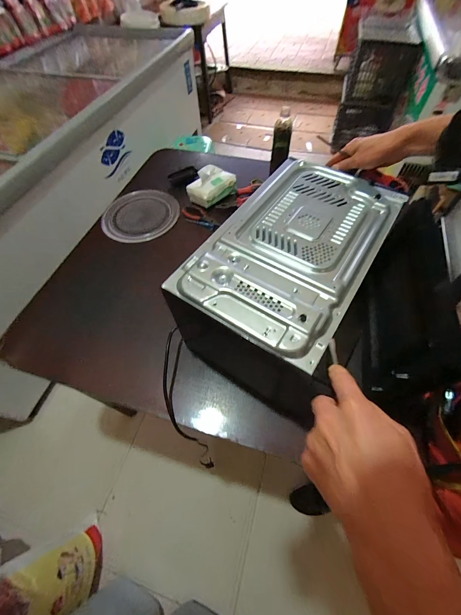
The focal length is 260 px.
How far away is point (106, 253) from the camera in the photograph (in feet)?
2.556

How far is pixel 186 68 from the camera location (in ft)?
5.889

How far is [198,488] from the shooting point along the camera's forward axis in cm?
123.3

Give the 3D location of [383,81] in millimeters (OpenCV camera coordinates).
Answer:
(1097, -1616, 1863)

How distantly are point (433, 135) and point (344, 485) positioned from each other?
20.85 inches

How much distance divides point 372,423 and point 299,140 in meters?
2.621

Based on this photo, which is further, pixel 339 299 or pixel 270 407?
pixel 270 407

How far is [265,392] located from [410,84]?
2.350 meters

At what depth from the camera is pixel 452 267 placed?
1.386 metres

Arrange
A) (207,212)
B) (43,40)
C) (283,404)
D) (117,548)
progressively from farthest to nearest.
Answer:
1. (43,40)
2. (117,548)
3. (207,212)
4. (283,404)

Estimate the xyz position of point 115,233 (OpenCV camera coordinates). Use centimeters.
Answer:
(-35.2, -22.6, 79.9)

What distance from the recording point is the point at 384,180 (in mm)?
531

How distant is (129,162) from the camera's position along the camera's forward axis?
1.443m

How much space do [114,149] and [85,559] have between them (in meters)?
1.728

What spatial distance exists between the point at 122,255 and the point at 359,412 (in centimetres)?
75.3

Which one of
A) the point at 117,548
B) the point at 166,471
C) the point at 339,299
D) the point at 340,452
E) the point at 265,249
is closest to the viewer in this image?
the point at 340,452

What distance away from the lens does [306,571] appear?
1042 mm

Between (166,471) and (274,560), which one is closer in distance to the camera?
(274,560)

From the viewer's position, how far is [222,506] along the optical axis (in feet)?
3.904

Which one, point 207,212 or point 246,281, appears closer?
point 246,281

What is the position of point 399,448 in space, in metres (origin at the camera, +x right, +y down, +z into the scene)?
(0.127, 0.107, 0.197)

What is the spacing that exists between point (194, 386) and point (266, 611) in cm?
100.3

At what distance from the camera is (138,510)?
112.7 cm
